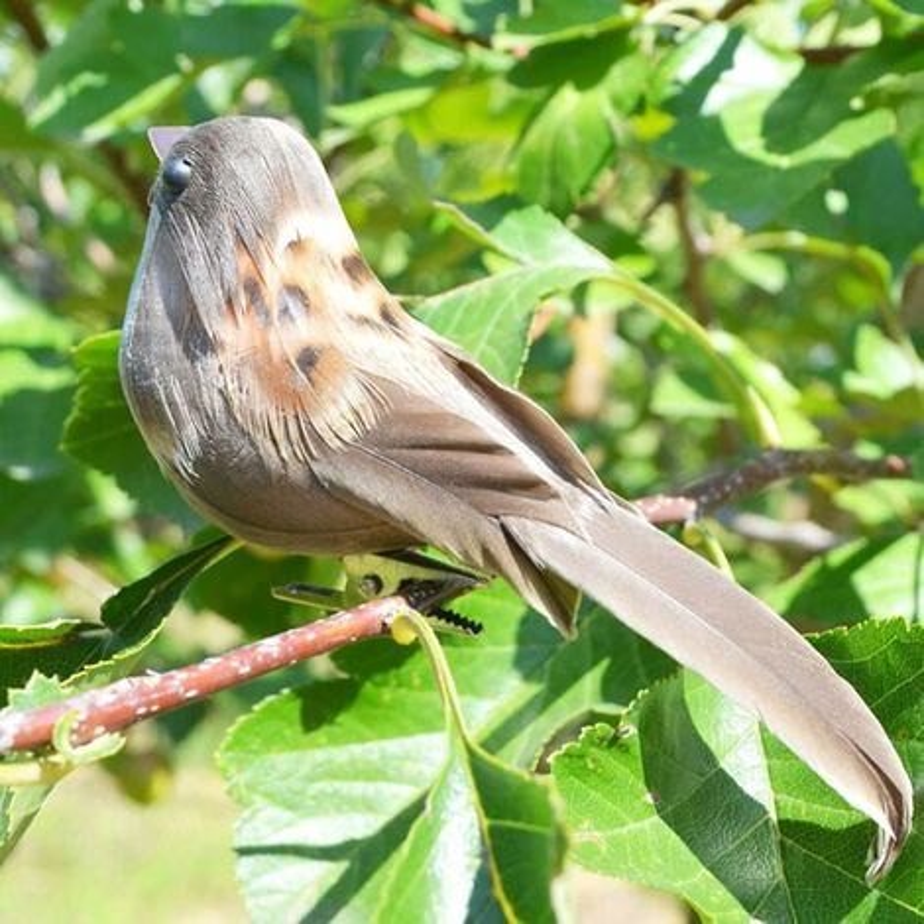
[request] Which of the thin twig near column 763, row 478 and the long tail feather near column 736, row 657 is at the front, depth-wise?
[reply] the long tail feather
[request] Find the distance between the decorative bird figurine and the camera. Give it in millimetres. Roughly is fine.
[reply] approx. 367 millimetres
[request] How far into the scene is the leaf stem near column 712, row 354, counting from the camera in millimetres? Roughly is fine.
[reply] approx. 470 millimetres
[request] how far is the long tail feather near column 736, row 657 from the green leaf near column 398, row 751 in real life
Give it in millimetres. Roughly is fine.
[reply] approx. 97 millimetres
[request] How far is the green leaf near column 398, row 751 from where the picture was taken in millimetres? Roughly is fine.
[reply] approx. 426 millimetres
[request] depth of point column 667, row 773
Give it in millimetres. Roughly is fine.
[reply] approx. 379 millimetres
